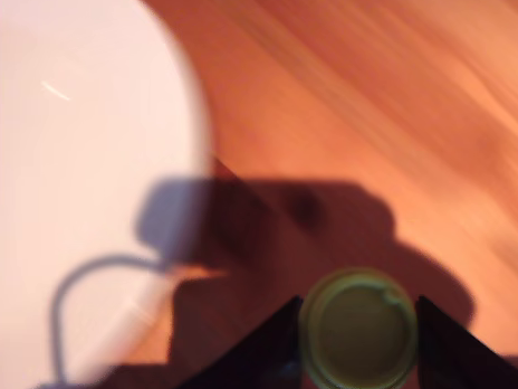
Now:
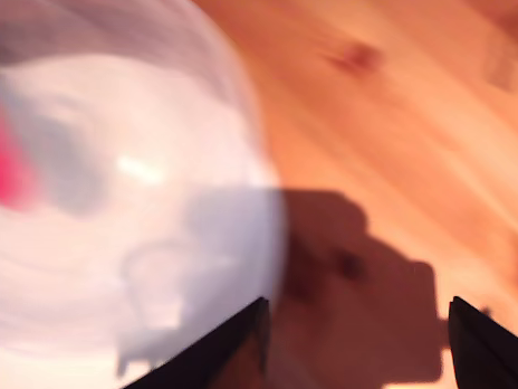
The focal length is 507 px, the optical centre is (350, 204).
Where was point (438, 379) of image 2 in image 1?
hidden
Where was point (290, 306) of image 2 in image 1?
[228, 271]
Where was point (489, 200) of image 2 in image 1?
[503, 118]
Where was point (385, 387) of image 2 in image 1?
hidden
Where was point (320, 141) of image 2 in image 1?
[268, 44]
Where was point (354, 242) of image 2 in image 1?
[317, 179]
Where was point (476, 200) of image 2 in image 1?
[484, 118]
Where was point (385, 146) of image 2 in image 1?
[358, 50]
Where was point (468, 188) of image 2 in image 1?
[473, 102]
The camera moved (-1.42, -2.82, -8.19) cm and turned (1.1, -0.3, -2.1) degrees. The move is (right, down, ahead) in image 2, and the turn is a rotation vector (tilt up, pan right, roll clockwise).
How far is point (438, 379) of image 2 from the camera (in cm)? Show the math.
Match in image 1: hidden, so can't triangulate
Depth ≈ 27.5 cm
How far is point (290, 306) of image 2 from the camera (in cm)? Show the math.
Match in image 1: (228, 271)
Lens distortion: small
Corrected for the turn = (228, 271) rotated by (-1.1, 0.3, 2.1) degrees = (228, 276)
Shift in x = 228 - 290 = -62 px
Pixels from centre = 228 - 350 = -122 px
Depth = (focal length · move right - pixels from centre · move ahead) / shift = (507 · (-1.42) - (-122) · (-8.19)) / (-62) = (-719.94 - 999.18) / (-62) = -1719.12 / (-62) = 27.7 cm
